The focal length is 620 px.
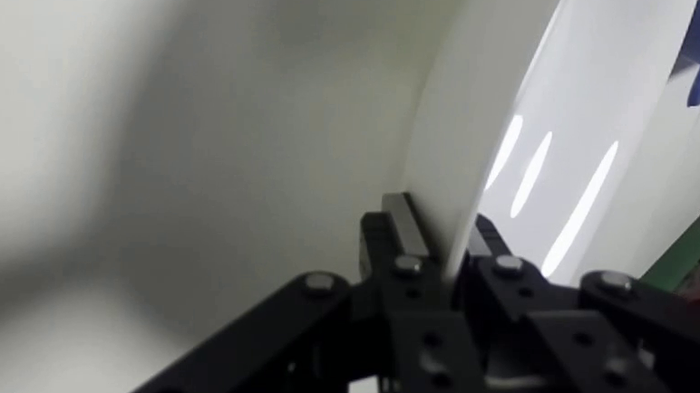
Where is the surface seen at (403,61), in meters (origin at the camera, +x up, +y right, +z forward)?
(0.047, 0.018, 0.217)

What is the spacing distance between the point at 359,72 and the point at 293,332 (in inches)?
4.43

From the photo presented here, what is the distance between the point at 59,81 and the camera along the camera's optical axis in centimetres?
12.3

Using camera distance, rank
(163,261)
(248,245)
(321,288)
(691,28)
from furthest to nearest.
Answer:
(691,28), (248,245), (163,261), (321,288)

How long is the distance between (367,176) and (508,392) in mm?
142

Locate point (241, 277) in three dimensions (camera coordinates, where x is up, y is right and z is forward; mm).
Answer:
(-26, -35, 201)

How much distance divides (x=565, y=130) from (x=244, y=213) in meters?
0.14

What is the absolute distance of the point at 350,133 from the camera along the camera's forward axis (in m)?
0.21

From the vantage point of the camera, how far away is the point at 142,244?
0.16 metres

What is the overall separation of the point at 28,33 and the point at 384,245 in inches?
3.49

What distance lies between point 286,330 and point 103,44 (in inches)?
2.79

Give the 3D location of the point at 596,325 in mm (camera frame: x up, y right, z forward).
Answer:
(-21, 39, 105)

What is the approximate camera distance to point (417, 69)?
22.7cm

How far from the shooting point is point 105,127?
0.14 metres

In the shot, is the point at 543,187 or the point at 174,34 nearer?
the point at 174,34

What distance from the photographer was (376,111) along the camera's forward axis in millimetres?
218

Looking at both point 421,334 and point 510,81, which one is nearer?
point 421,334

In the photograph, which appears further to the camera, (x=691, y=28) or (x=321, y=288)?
(x=691, y=28)

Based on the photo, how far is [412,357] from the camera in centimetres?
9.5

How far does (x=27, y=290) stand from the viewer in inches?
5.50

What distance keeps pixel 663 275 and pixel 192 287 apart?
1.15 m

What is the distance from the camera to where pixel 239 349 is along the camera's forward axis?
103mm

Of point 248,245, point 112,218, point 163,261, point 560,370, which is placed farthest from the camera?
point 248,245
